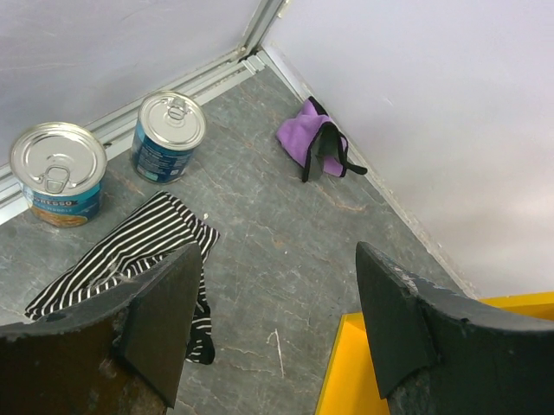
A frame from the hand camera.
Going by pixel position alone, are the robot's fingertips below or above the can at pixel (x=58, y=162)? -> Below.
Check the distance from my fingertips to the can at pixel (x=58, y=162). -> 12.0in.
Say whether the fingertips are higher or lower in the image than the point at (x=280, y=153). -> Lower.
